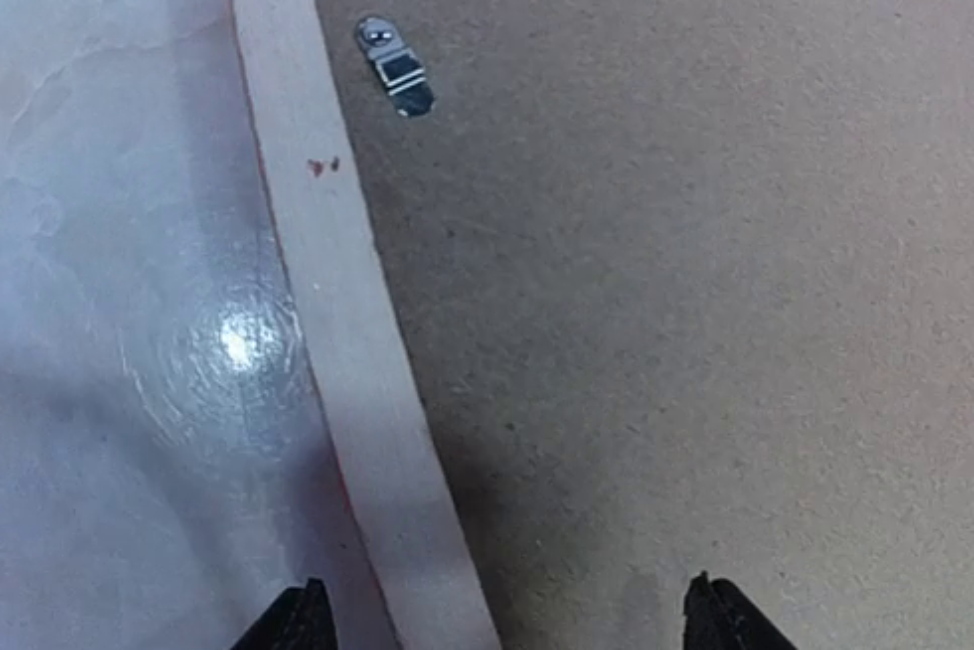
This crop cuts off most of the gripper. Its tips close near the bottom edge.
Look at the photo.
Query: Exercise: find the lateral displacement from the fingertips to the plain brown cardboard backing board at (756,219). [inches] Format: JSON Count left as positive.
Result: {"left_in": -2.2}
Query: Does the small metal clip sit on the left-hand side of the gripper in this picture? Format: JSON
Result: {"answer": true}
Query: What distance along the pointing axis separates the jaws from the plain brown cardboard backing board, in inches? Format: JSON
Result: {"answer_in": 2.9}
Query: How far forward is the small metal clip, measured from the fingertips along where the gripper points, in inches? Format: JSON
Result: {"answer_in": 3.1}
